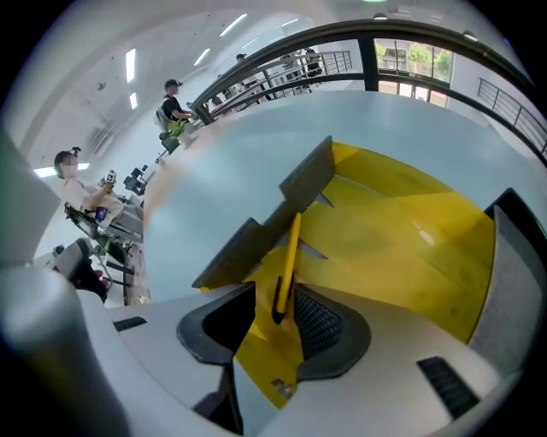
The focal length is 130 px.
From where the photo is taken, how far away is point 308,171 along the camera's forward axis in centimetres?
12.2

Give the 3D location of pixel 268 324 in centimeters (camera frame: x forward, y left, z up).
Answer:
(11.2, 0.6, -10.7)

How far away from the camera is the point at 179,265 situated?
0.19m

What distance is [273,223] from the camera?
0.12 metres

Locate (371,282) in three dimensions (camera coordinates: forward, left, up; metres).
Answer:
(0.094, -0.087, -0.055)

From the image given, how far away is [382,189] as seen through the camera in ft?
0.39

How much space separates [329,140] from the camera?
0.389 ft

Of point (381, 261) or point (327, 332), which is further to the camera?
point (381, 261)

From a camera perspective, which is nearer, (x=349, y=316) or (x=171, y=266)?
(x=349, y=316)

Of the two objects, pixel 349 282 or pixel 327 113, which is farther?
pixel 327 113

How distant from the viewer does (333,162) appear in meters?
0.14

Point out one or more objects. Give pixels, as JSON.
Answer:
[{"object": "open cardboard box", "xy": [402, 239]}]

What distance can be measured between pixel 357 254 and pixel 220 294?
0.12 m

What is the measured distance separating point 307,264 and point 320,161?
0.11 m

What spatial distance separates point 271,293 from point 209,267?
0.217 ft

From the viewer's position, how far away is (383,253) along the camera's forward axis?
0.327ft

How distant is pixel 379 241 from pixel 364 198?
0.05 meters

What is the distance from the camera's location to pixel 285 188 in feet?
0.37
